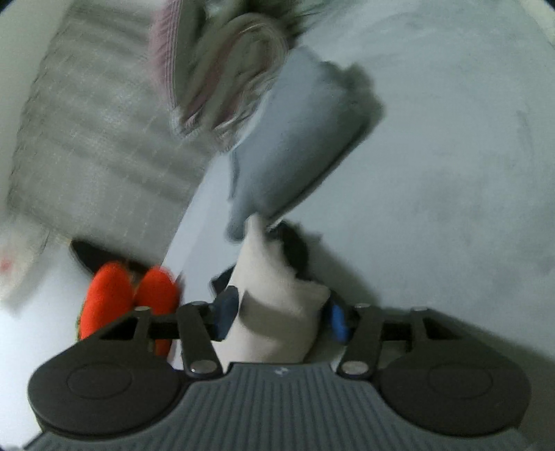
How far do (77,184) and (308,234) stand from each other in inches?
98.45

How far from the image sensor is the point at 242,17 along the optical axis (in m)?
0.591

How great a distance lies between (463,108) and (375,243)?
0.311 ft

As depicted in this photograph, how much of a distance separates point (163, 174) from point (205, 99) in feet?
4.861

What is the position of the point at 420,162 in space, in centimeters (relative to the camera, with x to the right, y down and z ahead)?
(7.7, -3.8, 12.6)

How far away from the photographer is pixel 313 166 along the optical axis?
219 mm

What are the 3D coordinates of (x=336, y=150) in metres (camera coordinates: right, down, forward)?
(0.045, -0.066, 0.204)

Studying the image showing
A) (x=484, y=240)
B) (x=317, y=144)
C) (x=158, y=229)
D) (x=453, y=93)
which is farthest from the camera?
(x=158, y=229)

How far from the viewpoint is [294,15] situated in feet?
1.841

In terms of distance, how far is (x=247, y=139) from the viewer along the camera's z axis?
0.308m

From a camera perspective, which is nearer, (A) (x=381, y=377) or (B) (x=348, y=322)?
(A) (x=381, y=377)

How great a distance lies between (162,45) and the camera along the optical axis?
52.9cm

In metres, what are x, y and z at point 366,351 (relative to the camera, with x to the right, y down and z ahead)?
(0.023, 0.033, 0.062)

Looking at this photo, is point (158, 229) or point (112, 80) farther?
point (158, 229)

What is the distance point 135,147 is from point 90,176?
52.4 cm

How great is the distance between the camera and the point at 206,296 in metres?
0.375

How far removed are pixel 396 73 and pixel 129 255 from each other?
8.410ft

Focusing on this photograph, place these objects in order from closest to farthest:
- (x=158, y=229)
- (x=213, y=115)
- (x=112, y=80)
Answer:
1. (x=213, y=115)
2. (x=112, y=80)
3. (x=158, y=229)

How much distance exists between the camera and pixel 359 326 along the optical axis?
0.078 metres

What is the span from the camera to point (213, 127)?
0.769 m

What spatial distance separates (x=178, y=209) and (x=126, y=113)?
961mm

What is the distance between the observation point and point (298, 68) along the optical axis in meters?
0.222

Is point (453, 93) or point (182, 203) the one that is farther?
point (182, 203)
